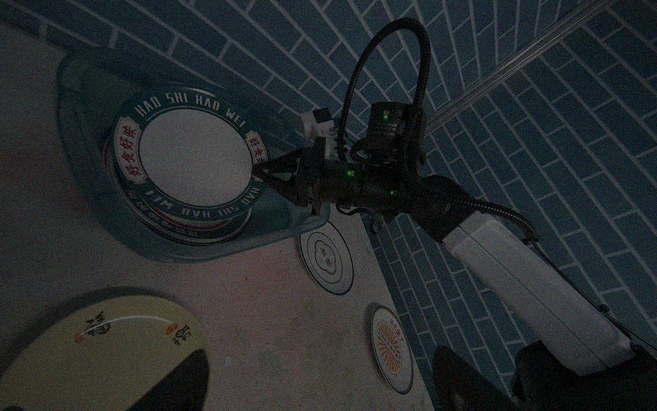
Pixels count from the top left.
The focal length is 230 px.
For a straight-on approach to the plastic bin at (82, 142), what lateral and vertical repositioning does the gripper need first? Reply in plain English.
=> 0.206 meters to the left and 0.056 meters up in the gripper frame.
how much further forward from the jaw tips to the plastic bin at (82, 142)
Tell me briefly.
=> The plastic bin at (82, 142): 0.144 meters.
